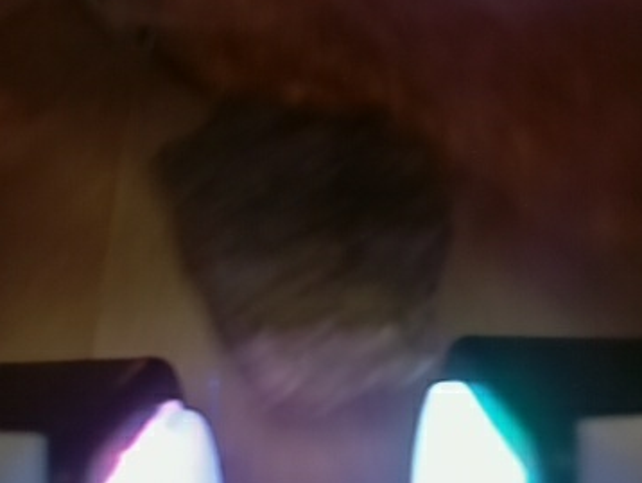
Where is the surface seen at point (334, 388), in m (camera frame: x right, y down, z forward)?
(0.002, 0.019, 0.078)

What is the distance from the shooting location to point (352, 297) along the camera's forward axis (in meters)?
0.081

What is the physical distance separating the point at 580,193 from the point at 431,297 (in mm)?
23

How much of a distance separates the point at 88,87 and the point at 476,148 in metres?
0.060

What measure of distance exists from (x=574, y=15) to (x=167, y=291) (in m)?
0.060

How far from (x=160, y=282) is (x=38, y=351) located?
0.064 ft

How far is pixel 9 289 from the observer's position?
0.083 meters

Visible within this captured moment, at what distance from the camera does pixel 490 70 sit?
0.070 meters

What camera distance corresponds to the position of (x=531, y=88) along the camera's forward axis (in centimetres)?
7.0

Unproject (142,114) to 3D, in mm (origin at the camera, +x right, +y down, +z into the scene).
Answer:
(-28, -20, 89)

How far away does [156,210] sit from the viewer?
85mm

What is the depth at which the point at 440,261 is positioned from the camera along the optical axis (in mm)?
82

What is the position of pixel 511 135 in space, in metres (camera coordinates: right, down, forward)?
(0.025, -0.013, 0.076)

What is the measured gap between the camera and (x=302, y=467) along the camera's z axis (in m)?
0.075

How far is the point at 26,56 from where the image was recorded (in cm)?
8.6

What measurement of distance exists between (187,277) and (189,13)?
37 millimetres

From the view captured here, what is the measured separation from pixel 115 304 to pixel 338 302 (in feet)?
0.101

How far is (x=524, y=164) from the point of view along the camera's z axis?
0.078m
